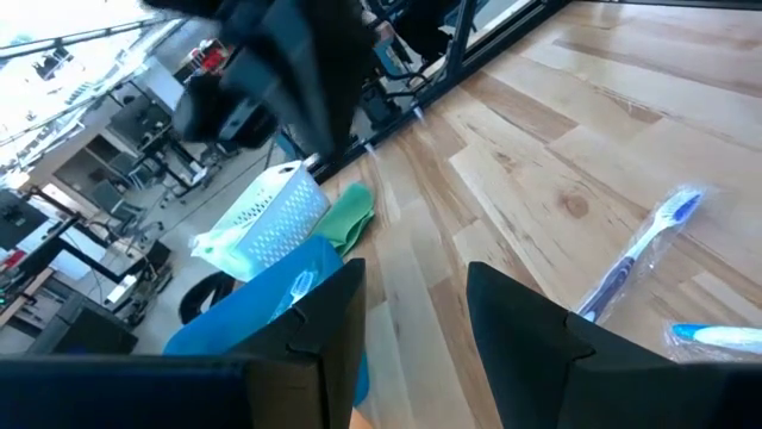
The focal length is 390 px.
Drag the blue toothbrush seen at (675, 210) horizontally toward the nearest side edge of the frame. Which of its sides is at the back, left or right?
Left.
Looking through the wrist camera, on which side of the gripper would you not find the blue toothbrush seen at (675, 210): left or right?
Left.
